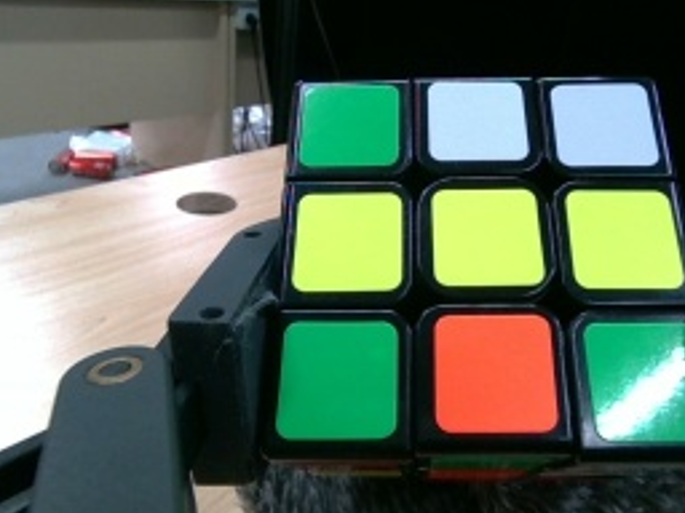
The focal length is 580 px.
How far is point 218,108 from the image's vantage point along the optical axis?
6.470ft

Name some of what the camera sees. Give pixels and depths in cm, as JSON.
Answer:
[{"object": "cube", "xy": [485, 263], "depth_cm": 8.9}]

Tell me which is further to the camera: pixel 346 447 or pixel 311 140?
pixel 311 140

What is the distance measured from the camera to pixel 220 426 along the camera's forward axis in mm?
81

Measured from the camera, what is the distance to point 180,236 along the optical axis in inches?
17.89

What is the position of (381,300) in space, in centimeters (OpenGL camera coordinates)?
(0.6, -0.7, -9.0)

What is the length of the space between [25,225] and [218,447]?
42.4 cm

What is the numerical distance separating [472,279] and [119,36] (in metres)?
1.78

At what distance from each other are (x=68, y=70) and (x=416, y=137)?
1.71 m

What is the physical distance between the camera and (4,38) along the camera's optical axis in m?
1.44

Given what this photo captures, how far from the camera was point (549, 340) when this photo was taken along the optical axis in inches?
3.26

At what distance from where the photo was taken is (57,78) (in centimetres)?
157.2

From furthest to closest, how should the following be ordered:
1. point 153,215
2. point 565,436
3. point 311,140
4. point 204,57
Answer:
point 204,57, point 153,215, point 311,140, point 565,436

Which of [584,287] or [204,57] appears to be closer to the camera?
[584,287]

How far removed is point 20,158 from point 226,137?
31.02 inches

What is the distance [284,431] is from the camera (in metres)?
0.08

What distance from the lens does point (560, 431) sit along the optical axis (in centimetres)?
7.8

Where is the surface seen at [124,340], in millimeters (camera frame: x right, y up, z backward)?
(-119, -47, -337)
